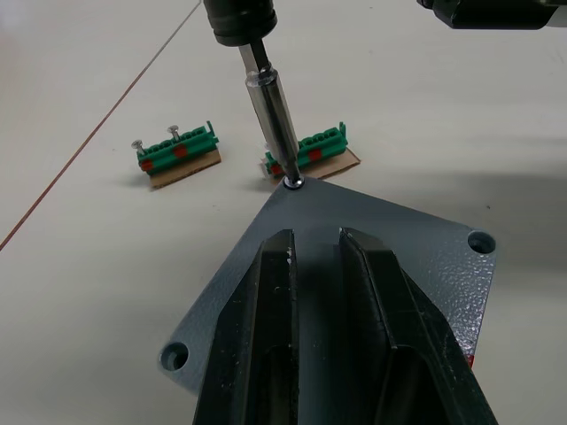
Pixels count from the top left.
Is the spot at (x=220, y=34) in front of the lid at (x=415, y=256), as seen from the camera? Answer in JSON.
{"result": true}
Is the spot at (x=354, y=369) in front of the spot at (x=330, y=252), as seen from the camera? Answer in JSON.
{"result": true}
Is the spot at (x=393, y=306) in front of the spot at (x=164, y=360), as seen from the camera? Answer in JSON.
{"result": true}
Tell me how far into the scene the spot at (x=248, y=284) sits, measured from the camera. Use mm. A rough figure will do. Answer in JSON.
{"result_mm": 76}
